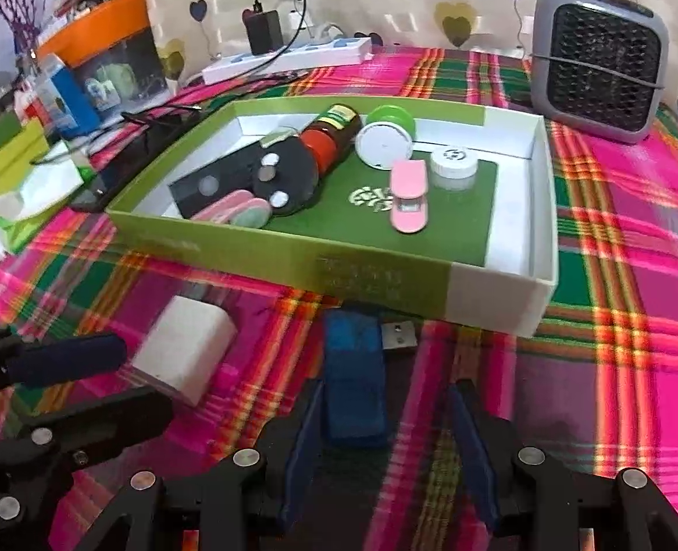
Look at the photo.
The point at (x=578, y=297) nearer to the lens than the point at (x=253, y=80)? True or false?
true

The point at (x=669, y=131) nearer to the lens than the point at (x=407, y=391)? True or false?
false

The point at (x=397, y=523) nearer to the lens than the point at (x=425, y=206)? True or false?
true

